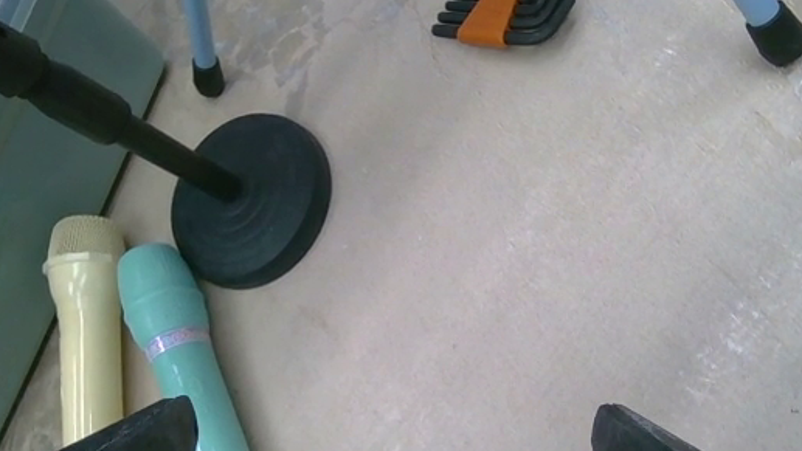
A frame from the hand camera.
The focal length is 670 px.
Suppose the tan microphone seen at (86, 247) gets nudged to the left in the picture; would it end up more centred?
no

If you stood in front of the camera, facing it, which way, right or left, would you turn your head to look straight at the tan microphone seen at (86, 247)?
right

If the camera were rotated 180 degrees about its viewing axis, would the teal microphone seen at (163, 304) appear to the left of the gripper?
no

